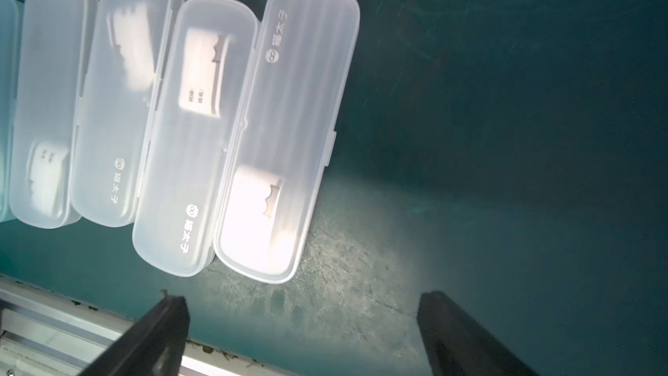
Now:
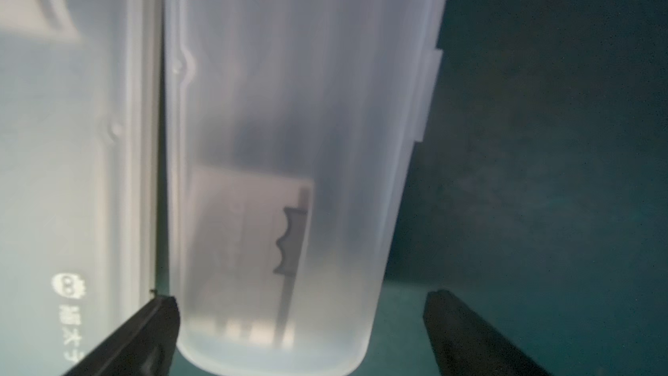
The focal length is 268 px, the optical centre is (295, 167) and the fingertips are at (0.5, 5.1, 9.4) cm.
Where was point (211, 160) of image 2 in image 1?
[247, 162]
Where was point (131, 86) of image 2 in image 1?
[233, 134]
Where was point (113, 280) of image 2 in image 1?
[210, 210]
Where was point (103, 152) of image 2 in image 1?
[218, 156]
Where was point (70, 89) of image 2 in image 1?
[212, 135]
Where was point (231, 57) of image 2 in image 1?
[262, 123]
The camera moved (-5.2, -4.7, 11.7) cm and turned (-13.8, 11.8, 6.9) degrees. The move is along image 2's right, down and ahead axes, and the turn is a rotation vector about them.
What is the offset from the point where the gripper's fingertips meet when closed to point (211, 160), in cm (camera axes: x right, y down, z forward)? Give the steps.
In image 1: (247, 162)
Lens distortion: small
Corrected for the turn = (247, 162) rotated by (13.8, -11.8, -6.9) degrees = (180, 103)
Shift in y = 103 - 160 = -57 px
Pixels from centre = 103 - 167 = -64 px
Depth = (focal length * move down - pixels from centre * move ahead) / shift = (268 * (-4.7) - (-64) * 11.7) / (-57) = (-1259.6 - (-748.8)) / (-57) = -510.8 / (-57) = 9.0 cm
Right of the camera = (x - centre x) * depth / focal length = (211 - 295) * 9.0 / 268 = -2.8 cm
Down from the camera = (y - centre y) * depth / focal length = (160 - 167) * 9.0 / 268 = -0.2 cm
From the fingertips = (right, down, depth) - fingertips = (-2.8, -0.2, 9.0) - (0.5, 5.1, 9.4) = (-3.3, -5.3, -0.4) cm
Between the fingers? no
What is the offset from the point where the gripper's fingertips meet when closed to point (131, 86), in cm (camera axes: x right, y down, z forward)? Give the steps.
In image 1: (233, 134)
Lens distortion: small, but non-square pixels can throw off triangulation
Depth by eye ~ 8.4 cm
Right of the camera ~ -5.2 cm
Down from the camera ~ -2.4 cm
From the fingertips = (right, down, depth) - fingertips = (-5.2, -2.4, 8.4) - (0.5, 5.1, 9.4) = (-5.7, -7.5, -1.0) cm
Between the fingers? no
